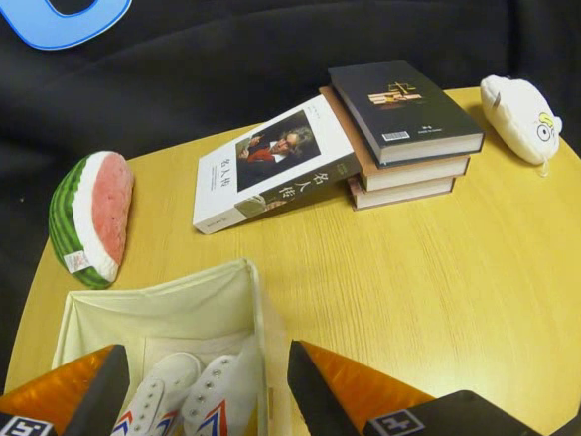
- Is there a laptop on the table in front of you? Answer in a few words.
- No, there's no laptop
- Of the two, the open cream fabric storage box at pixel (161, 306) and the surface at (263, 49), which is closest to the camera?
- the open cream fabric storage box at pixel (161, 306)
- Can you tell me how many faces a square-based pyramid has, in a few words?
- Five faces
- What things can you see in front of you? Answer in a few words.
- Books, plush toys, shoes, a box, a table
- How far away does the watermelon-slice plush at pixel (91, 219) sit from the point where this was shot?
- 44.9 centimeters
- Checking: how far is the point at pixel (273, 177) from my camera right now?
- 46.0 centimeters
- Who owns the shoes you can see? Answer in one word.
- Unknown
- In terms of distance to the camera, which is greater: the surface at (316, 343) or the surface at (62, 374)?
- the surface at (316, 343)
